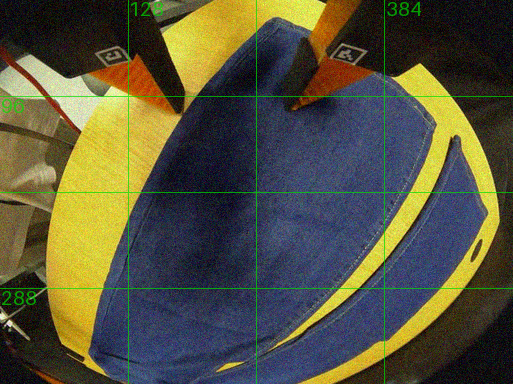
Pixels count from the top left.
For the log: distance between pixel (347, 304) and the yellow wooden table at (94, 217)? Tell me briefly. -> Best guess: 27.9 centimetres.
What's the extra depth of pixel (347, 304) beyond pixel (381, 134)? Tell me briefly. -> The gap is 3.4 centimetres.
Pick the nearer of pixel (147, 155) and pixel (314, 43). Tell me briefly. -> I'd say pixel (314, 43).
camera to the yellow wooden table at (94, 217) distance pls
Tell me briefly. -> About 14.1 centimetres from the camera.
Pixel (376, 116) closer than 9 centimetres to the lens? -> No
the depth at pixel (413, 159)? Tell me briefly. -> 16.0 centimetres.
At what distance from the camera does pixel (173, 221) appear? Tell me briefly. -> Around 14.3 centimetres.
